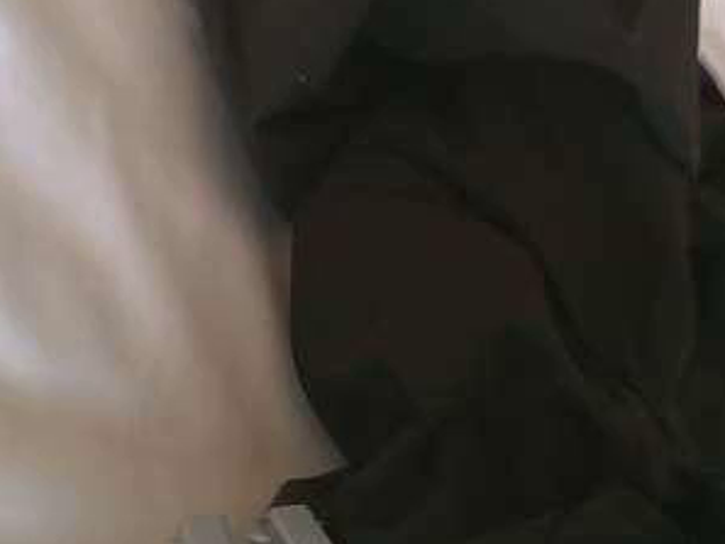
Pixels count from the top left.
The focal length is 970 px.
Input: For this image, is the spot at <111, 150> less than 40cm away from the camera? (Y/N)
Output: Y.
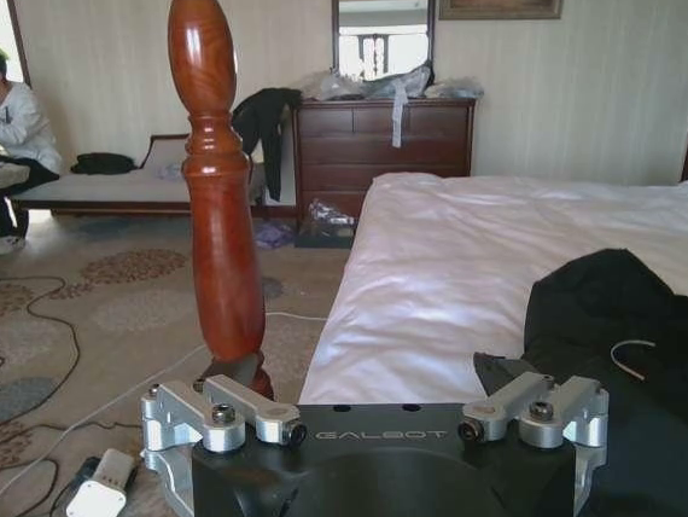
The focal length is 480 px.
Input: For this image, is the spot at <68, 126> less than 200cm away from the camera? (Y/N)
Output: N.
